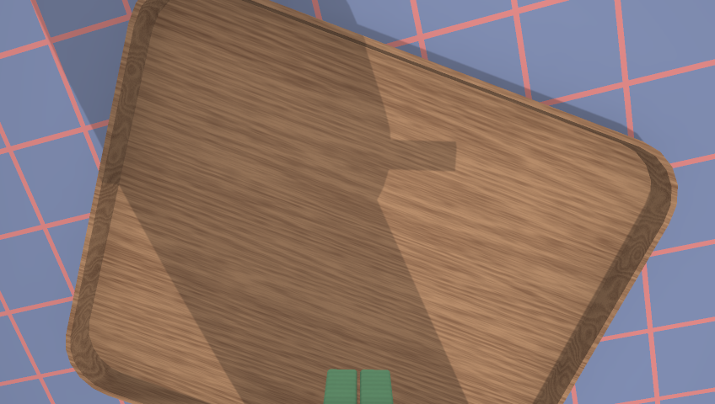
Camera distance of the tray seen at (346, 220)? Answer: 0.206 m
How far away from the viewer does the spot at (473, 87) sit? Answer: 0.188 m
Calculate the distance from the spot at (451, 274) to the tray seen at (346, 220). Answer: 0.060 m
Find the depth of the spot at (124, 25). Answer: 0.193 m
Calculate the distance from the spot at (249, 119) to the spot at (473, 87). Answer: 0.104 m
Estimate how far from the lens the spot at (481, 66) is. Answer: 0.188 m
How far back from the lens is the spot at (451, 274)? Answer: 0.210 m
